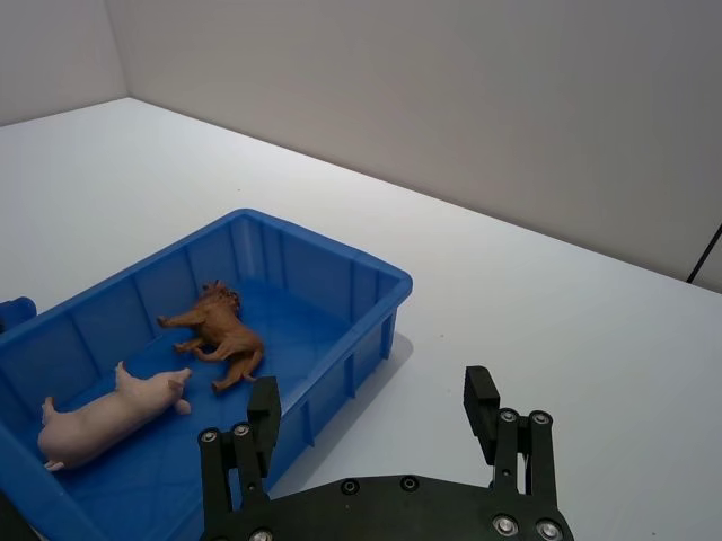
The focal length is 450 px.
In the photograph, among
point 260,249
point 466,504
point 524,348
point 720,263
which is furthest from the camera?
point 720,263

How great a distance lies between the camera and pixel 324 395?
0.927 ft

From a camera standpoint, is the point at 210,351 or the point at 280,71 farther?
the point at 280,71

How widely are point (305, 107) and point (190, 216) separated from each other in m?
0.238

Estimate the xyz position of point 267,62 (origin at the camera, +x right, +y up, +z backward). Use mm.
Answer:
(-130, 297, -629)

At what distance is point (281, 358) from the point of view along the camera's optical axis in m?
0.350

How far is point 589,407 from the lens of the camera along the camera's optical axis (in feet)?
1.067

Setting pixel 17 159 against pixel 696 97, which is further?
pixel 17 159

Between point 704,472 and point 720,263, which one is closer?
point 704,472

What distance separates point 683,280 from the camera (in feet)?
1.504

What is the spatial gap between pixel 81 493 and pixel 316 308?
20.9 cm

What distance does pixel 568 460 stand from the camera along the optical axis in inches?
11.48

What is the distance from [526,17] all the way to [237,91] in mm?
443

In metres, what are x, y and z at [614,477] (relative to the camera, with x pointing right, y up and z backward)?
(0.164, -0.133, -0.283)

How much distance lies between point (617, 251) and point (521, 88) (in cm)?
20.6

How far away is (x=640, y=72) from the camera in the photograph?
1.297 feet

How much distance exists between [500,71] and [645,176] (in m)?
0.180

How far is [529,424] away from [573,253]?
0.388m

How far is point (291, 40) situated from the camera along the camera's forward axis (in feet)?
1.928

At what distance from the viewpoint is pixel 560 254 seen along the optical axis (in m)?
0.482

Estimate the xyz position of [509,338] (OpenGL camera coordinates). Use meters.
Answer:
(0.128, -0.058, -0.379)

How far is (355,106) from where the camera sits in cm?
58.3

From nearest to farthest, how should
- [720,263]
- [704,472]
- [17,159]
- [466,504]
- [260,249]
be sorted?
1. [466,504]
2. [704,472]
3. [260,249]
4. [720,263]
5. [17,159]
